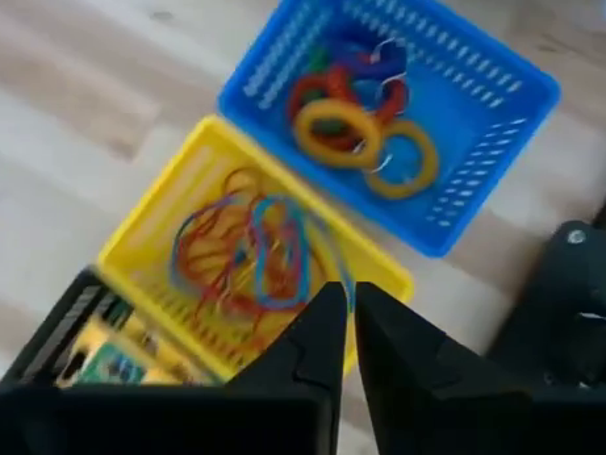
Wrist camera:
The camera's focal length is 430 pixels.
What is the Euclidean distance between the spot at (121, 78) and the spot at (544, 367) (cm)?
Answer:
about 34.0 centimetres
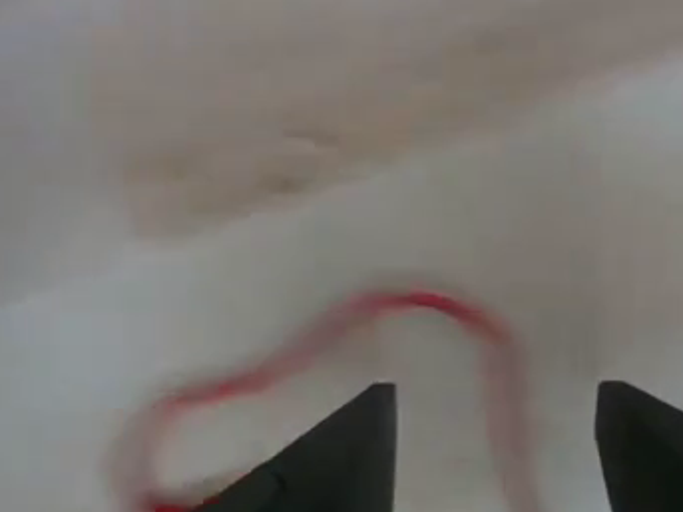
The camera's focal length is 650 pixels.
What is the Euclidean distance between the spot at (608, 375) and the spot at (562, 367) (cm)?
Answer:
about 0.9 centimetres
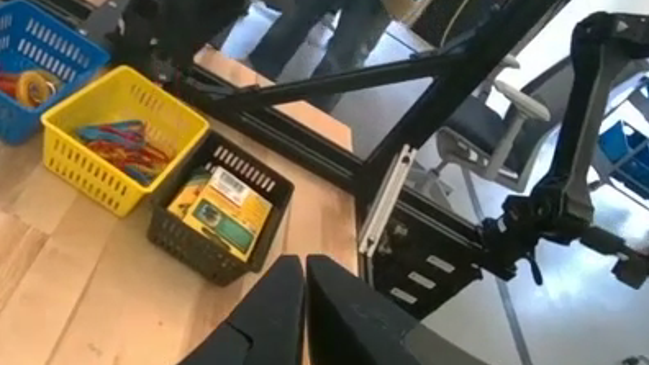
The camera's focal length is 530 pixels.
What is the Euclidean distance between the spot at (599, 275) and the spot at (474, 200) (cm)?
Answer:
about 112.8 centimetres
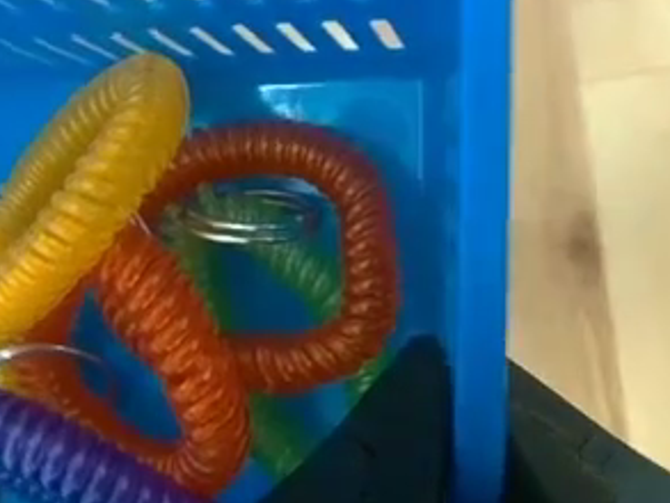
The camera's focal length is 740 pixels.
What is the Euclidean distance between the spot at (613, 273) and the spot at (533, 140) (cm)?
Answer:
about 6.0 centimetres
